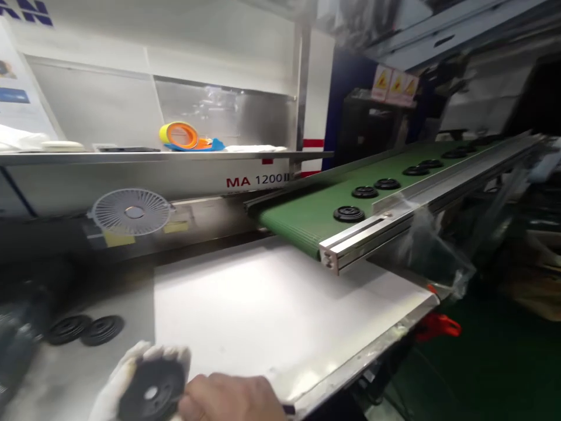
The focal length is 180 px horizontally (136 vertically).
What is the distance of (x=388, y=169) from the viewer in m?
0.733

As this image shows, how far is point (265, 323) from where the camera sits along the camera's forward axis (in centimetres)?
36.3

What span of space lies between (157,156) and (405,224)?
672 mm

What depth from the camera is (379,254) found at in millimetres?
618

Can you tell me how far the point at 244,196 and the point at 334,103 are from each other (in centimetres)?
68.7

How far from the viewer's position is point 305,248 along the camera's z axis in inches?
15.11

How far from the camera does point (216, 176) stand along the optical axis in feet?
2.228

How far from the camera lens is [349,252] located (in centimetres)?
34.1

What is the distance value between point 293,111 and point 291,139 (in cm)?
12.0

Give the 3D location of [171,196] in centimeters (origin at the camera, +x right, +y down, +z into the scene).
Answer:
(-39.4, -6.7, 62.3)

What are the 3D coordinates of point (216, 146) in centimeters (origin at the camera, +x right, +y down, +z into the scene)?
(-18.1, -24.0, 49.7)

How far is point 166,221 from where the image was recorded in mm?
433

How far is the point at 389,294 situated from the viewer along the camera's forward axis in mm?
453

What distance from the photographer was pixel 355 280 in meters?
0.488

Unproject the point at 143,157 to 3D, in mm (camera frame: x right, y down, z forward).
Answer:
(-394, -201, 483)

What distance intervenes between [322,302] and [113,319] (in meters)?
0.435

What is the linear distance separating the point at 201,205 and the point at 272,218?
0.275 metres
